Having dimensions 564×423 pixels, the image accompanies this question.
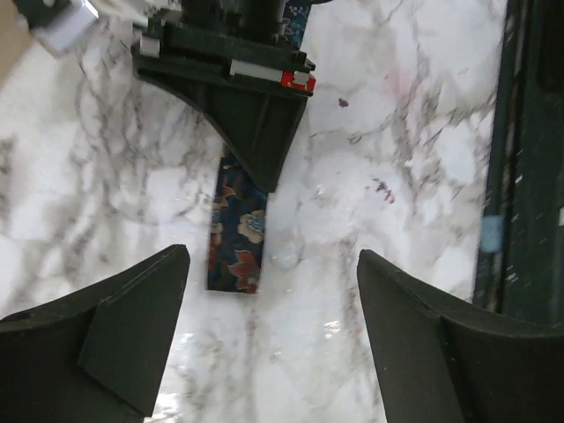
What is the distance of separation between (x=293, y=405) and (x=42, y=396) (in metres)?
0.22

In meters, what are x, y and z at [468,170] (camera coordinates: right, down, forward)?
(0.162, -0.040, 0.302)

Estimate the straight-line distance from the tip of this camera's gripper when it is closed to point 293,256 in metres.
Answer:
0.12

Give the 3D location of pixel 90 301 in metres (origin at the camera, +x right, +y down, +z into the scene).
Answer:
(-0.049, 0.022, 0.086)

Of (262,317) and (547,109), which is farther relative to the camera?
(547,109)

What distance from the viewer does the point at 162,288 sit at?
119 millimetres

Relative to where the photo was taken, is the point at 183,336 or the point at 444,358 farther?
the point at 183,336

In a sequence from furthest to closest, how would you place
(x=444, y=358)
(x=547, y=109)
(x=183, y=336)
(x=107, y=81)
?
(x=547, y=109)
(x=107, y=81)
(x=183, y=336)
(x=444, y=358)

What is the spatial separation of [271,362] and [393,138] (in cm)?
20.7

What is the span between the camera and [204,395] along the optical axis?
242 millimetres

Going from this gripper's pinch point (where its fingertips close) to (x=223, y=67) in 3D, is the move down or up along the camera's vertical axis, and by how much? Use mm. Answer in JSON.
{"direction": "up", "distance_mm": 101}

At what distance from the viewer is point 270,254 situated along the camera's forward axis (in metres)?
0.27

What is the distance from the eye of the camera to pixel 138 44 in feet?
0.59

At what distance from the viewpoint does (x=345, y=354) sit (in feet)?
0.85

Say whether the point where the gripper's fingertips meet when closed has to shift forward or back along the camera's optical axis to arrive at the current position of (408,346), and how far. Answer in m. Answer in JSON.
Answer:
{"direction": "back", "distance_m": 0.063}

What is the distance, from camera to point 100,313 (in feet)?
0.27

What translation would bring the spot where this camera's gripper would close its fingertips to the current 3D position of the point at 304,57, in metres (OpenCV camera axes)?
(0.017, -0.105, 0.039)

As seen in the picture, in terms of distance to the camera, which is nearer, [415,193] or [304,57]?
[304,57]

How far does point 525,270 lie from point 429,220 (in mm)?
96

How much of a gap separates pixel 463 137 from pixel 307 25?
172 millimetres

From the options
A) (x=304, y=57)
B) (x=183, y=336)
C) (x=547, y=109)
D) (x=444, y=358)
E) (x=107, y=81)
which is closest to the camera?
(x=444, y=358)

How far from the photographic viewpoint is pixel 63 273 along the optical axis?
24.2 centimetres

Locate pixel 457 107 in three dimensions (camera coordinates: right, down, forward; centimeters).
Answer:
(15.8, -9.9, 31.1)

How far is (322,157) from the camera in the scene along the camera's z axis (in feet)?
0.93

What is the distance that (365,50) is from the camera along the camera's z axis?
1.009 ft

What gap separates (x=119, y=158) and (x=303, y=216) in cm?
14.8

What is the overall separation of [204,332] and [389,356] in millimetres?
177
